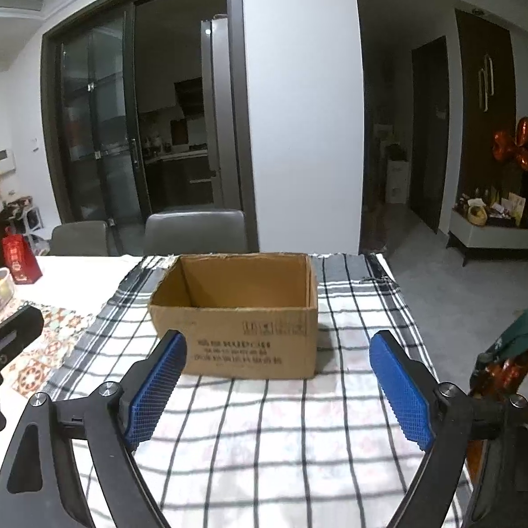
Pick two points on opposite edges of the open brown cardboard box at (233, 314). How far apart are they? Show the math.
Actual size ≈ 20.8 cm
Edges: (233, 253), (233, 378)
Apparent size = 378 − 253 = 125 px
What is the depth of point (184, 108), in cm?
330.5
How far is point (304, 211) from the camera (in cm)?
153.1
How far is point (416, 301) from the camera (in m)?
1.663
